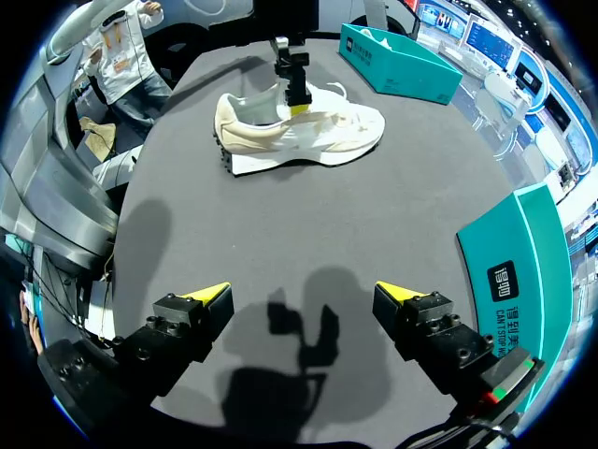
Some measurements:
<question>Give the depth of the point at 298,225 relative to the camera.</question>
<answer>27.0 centimetres</answer>
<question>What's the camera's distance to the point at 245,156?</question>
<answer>28.5 centimetres</answer>
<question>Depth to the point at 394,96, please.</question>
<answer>44.2 centimetres</answer>
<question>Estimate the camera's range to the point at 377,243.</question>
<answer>26.1 centimetres</answer>
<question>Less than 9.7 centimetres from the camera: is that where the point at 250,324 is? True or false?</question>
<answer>false</answer>
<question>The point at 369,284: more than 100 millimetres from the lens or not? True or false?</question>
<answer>true</answer>
